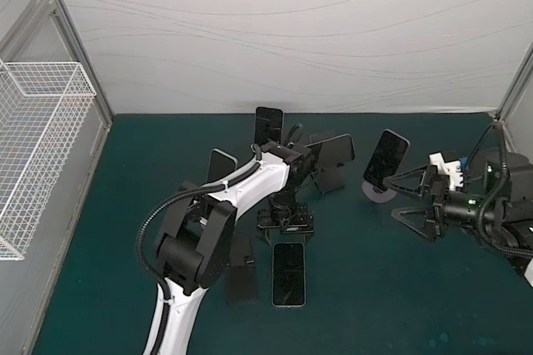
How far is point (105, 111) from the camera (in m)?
1.223
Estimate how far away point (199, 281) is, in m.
0.564
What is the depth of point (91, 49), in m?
1.090
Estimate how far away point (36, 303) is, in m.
0.923
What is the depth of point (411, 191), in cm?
66.2
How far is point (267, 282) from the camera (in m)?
0.906
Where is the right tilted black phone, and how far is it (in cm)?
(391, 143), 97.6 cm
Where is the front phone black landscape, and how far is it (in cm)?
(291, 280), 90.0 cm
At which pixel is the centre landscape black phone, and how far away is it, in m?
(312, 157), 0.871 m
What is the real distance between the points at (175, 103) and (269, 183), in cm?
65.9
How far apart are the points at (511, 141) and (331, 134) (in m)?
0.605
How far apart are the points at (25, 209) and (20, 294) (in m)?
0.365
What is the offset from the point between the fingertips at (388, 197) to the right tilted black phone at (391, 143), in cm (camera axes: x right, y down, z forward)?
5.9, -10.2, 23.1
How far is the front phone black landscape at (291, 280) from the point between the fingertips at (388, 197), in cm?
30.3
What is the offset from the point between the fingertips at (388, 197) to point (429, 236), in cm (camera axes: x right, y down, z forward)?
6.7, 6.5, -2.0
